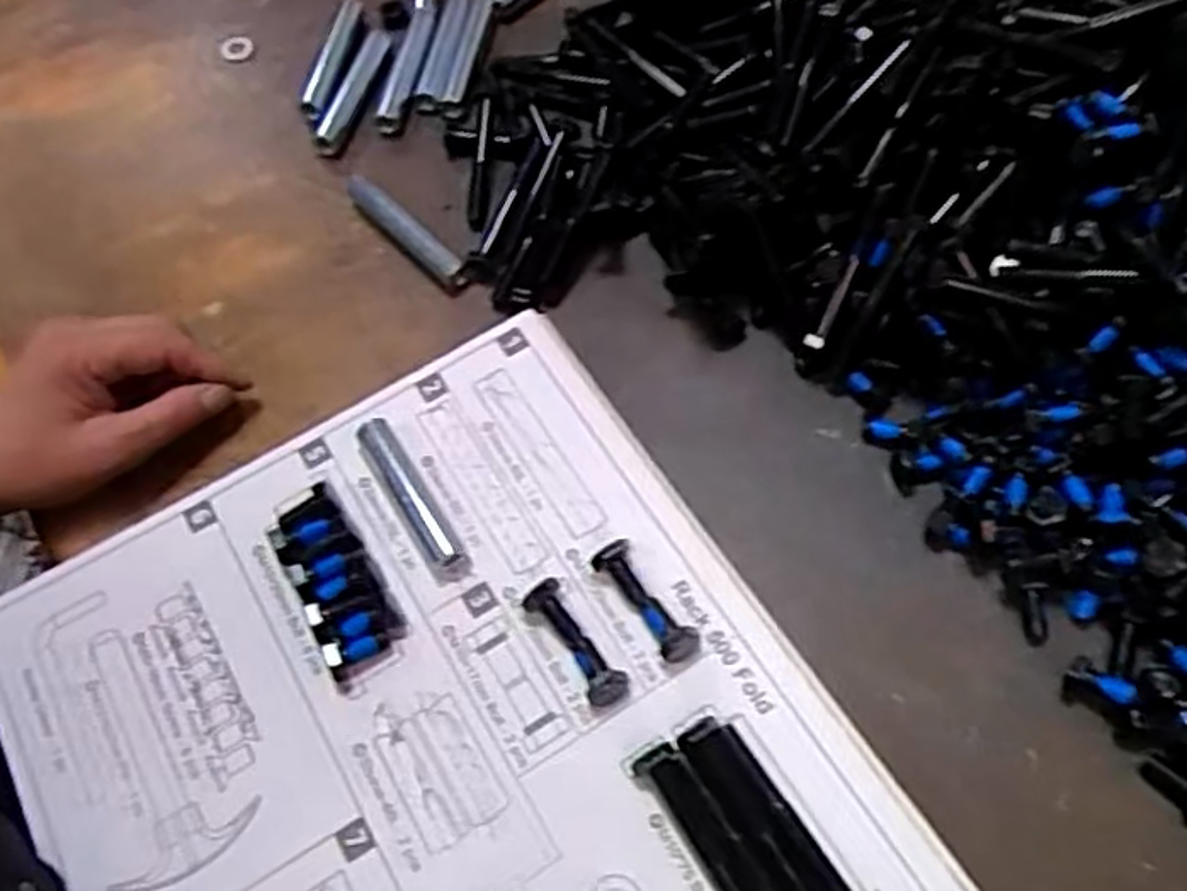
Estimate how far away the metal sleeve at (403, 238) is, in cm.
52.7
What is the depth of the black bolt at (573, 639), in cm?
39.0
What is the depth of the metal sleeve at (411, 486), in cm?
42.1
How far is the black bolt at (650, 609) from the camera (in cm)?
39.1
